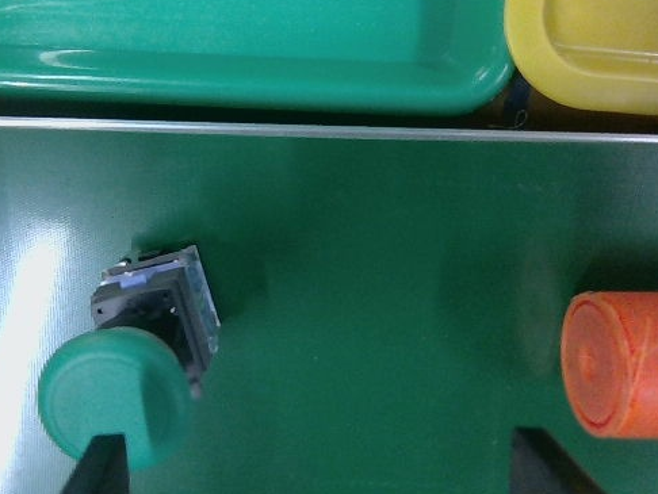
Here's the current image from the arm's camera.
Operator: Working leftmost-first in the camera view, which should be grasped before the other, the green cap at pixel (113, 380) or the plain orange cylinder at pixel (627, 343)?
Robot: the green cap
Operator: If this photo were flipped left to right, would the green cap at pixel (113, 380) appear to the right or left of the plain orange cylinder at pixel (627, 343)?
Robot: right
